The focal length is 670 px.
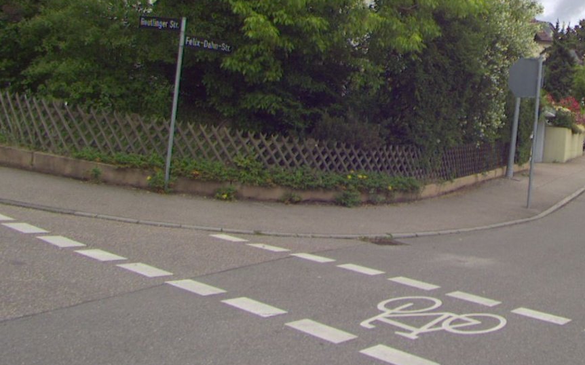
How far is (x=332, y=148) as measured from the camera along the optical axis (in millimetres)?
12008

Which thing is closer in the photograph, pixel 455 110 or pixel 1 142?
pixel 1 142

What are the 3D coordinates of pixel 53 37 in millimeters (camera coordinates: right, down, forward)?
(-3954, -2407, 12380)

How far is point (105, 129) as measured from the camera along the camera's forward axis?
11511 mm

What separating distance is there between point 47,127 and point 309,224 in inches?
180

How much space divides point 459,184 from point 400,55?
4.05m

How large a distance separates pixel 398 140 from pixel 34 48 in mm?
6751

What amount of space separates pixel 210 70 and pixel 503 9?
7884mm

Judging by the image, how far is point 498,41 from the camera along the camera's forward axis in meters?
16.0

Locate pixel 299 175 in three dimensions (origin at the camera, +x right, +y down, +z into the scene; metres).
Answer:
(0.16, -0.12, 11.64)

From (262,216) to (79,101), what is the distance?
4.84 metres

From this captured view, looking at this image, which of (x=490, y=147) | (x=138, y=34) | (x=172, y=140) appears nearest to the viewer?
(x=172, y=140)

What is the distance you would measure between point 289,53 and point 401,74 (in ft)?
7.27

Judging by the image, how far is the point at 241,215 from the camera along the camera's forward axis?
10.2 metres

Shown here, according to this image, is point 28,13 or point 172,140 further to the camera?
point 28,13

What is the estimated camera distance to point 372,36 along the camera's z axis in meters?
11.9

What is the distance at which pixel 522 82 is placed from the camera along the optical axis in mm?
14514

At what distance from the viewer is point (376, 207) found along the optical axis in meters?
12.3

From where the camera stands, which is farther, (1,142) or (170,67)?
(170,67)

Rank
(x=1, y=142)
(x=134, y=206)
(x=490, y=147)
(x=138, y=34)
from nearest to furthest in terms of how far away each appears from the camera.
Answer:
(x=134, y=206) → (x=1, y=142) → (x=138, y=34) → (x=490, y=147)

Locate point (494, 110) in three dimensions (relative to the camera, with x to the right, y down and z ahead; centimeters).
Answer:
(506, -172, 1626)

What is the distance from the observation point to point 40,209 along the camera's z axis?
30.1 feet

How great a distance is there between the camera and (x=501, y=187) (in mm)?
17231
